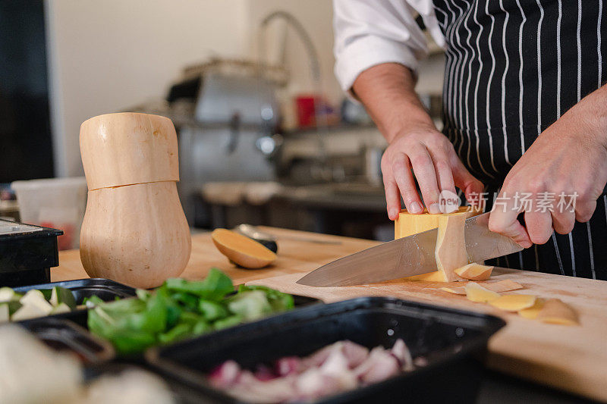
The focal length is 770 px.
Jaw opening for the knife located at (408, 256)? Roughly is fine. Close to 43 mm.
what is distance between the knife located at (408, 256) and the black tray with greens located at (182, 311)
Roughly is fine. The distance is about 331 mm.
